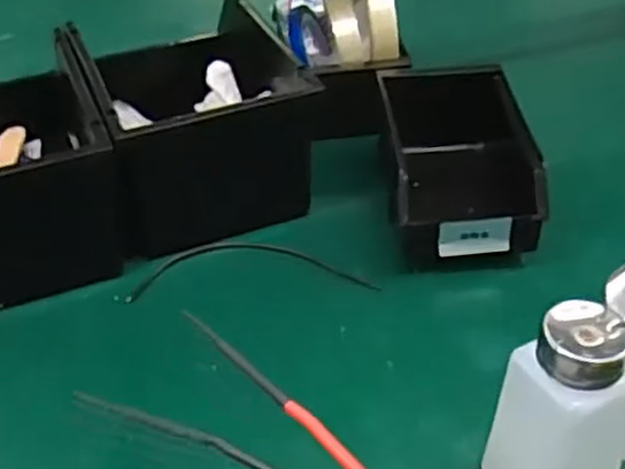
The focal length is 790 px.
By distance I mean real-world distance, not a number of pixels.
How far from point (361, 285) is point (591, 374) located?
0.751 ft

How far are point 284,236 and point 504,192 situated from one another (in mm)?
179

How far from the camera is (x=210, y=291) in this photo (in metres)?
0.572

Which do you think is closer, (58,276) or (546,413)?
(546,413)

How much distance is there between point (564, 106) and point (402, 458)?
43.6 centimetres

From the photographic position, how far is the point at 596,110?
76.8 centimetres

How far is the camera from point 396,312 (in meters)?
0.559

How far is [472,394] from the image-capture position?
0.502 metres

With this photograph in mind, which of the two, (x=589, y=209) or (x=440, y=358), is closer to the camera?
(x=440, y=358)

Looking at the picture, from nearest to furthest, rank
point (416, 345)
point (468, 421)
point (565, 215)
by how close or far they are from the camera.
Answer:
1. point (468, 421)
2. point (416, 345)
3. point (565, 215)

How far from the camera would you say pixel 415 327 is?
21.61 inches

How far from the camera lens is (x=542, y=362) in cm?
38.4

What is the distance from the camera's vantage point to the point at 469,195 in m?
0.652

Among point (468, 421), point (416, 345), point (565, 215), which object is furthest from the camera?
point (565, 215)

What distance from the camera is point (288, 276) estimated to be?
1.919 ft

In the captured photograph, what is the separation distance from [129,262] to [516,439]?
1.020ft

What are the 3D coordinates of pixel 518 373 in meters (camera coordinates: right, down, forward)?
(0.101, 0.068, 0.396)

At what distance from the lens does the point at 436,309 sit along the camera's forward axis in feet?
1.833

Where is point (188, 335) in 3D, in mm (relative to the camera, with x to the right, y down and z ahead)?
(-85, 70, 545)

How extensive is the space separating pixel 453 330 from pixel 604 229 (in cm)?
14.6

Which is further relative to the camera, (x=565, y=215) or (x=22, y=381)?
(x=565, y=215)

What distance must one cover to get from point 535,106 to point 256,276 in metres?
0.353

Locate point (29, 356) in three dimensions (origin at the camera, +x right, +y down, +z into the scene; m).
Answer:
(-0.193, 0.083, 0.532)
